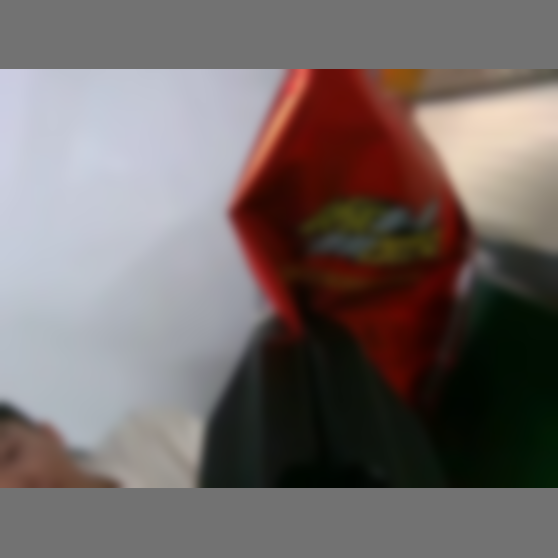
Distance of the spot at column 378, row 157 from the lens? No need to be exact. 81 mm
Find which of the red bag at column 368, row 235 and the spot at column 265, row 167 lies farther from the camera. The red bag at column 368, row 235
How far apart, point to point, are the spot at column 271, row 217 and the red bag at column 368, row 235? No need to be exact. 24 mm
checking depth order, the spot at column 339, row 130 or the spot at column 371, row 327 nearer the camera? The spot at column 339, row 130
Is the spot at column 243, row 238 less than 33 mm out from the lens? No
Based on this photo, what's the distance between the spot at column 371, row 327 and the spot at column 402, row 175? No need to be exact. 42 mm
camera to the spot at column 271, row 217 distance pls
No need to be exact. 79 mm
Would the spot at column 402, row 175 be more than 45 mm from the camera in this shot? Yes
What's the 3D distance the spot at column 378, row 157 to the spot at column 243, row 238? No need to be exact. 28 mm
